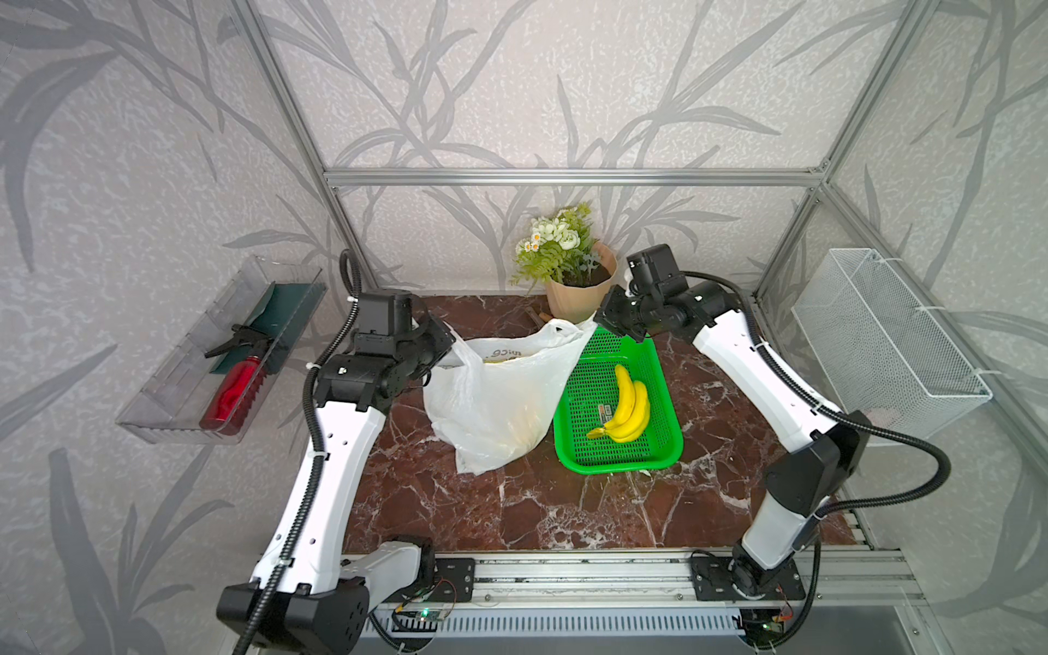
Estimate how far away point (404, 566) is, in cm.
60.2
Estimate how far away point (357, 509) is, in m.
0.838
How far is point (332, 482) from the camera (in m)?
0.409
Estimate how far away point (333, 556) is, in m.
0.402
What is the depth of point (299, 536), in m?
0.385
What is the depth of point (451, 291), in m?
1.263
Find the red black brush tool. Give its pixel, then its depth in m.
(231, 400), 0.598 m
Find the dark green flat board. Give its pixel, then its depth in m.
(283, 308), 0.778 m
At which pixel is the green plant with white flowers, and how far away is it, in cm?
(560, 246), 92.6 cm
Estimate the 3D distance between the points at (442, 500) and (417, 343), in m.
0.433
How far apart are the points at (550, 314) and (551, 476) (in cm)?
46.1
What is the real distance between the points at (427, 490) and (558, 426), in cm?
31.2
